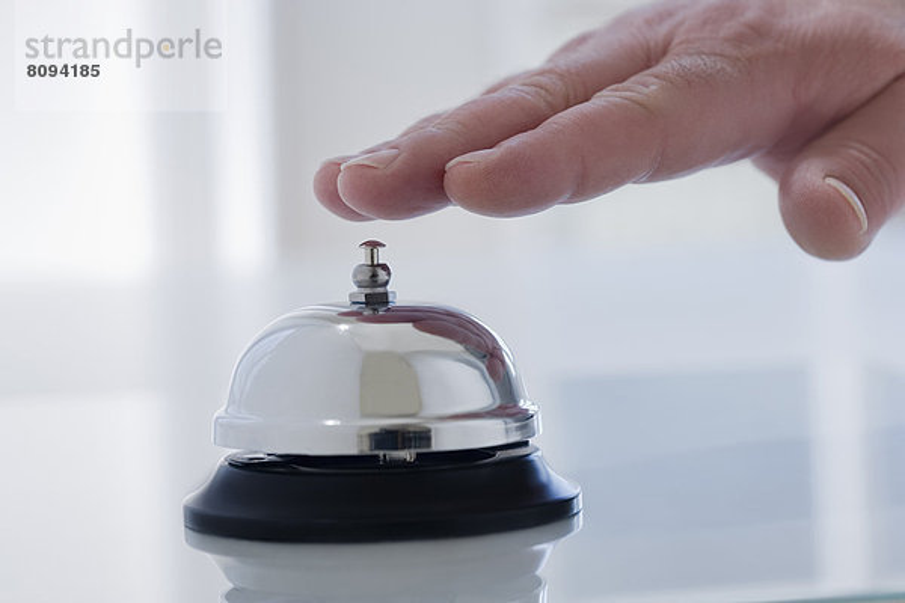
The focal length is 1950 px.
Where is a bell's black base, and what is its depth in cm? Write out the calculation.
Position in the image: (380, 498)
Edge pixels: (184, 504), (576, 489)
Span in pixels = sqrt((576 - 184)**2 + (504 - 489)**2) = 392 px
Real span ~ 8.3 cm
Depth = focal length * real span / span in pixels = 1950 * 8.3 / 392 = 41.3 cm
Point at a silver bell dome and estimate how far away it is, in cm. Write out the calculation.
Position in the image: (374, 380)
Edge pixels: (230, 386), (516, 377)
Span in pixels = sqrt((516 - 230)**2 + (386 - 377)**2) = 286 px
Real span ~ 6.3 cm
Depth = focal length * real span / span in pixels = 1950 * 6.3 / 286 = 43.0 cm
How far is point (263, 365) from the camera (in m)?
0.44
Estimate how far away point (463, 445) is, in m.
0.42
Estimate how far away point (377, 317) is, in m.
0.44
